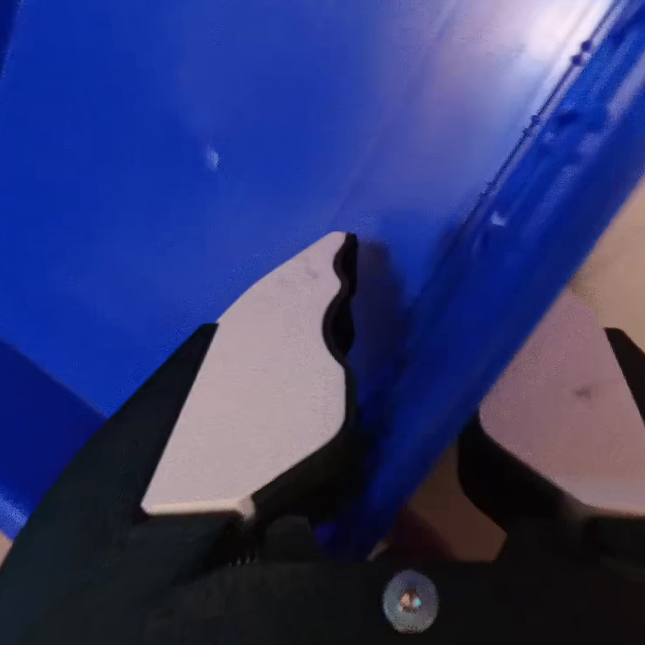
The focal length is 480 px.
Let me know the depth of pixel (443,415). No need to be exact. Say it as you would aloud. Seven centimetres.
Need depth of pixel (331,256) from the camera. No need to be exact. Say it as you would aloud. Eleven centimetres.
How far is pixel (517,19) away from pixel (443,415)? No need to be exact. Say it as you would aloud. Twelve centimetres.
